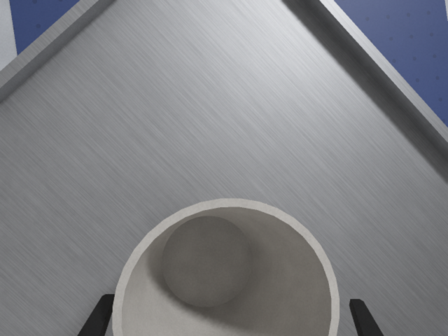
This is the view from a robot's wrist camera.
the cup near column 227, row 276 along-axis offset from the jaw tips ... 56 mm.
